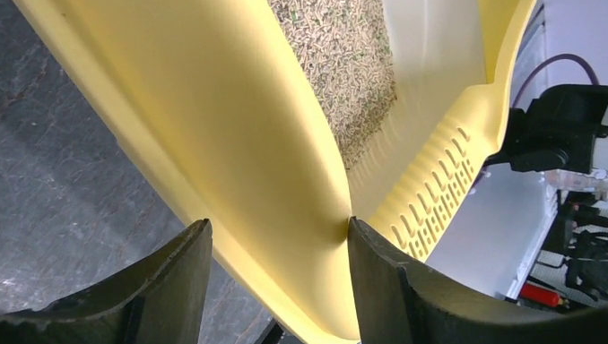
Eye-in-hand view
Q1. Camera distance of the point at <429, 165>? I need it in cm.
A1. 31.1 centimetres

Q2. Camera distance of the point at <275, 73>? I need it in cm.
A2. 11.1 centimetres

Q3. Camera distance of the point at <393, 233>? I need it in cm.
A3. 27.5 centimetres

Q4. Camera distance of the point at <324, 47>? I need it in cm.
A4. 30.2 centimetres

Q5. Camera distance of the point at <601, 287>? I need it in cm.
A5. 342.7 centimetres

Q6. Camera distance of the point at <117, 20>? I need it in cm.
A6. 10.6 centimetres

